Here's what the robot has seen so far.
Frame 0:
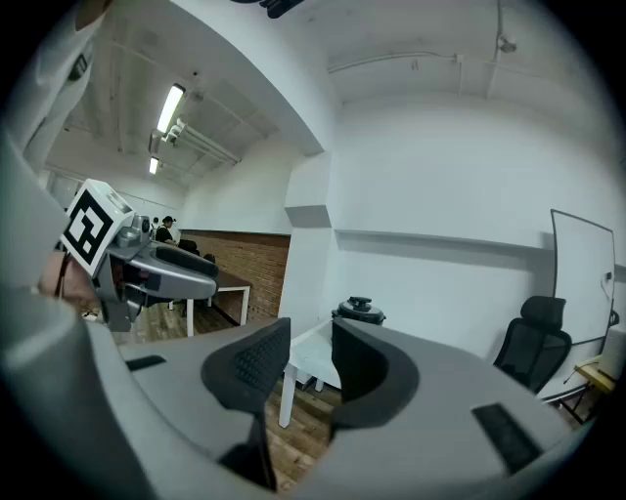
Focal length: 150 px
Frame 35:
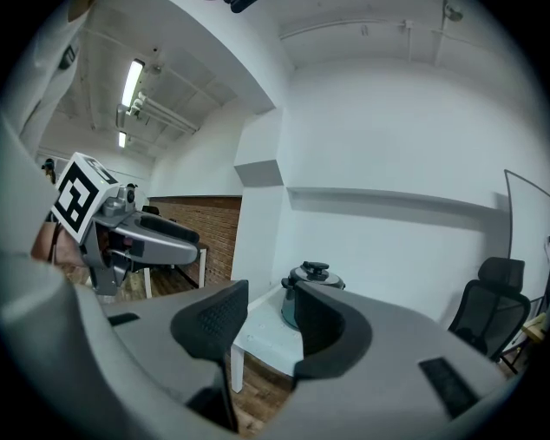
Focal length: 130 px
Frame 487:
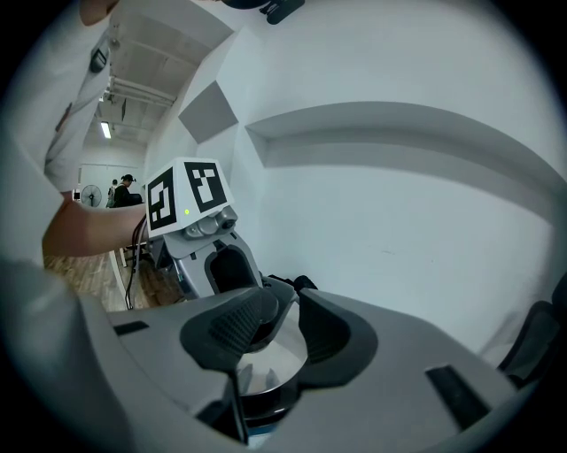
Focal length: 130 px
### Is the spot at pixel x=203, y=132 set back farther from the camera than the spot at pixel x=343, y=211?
Yes

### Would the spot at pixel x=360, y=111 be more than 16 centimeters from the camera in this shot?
Yes

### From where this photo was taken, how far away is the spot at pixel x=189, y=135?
Approximately 87.2 centimeters

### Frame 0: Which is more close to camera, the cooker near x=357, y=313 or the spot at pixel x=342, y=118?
The cooker near x=357, y=313

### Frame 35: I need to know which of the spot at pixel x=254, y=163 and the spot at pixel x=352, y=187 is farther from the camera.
The spot at pixel x=254, y=163

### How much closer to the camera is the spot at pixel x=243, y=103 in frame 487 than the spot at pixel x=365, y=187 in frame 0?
65.3 centimeters

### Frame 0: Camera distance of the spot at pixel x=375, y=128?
Approximately 111.6 centimeters

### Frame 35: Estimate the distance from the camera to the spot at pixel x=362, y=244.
Approximately 80.7 centimeters

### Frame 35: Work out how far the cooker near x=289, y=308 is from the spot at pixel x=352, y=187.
Approximately 75.8 centimeters

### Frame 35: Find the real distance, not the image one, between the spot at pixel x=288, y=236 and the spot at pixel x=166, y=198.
Approximately 341.4 centimeters

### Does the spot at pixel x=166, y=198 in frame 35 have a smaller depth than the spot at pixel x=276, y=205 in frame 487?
No

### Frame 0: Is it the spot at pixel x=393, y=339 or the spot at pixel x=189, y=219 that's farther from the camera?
The spot at pixel x=189, y=219

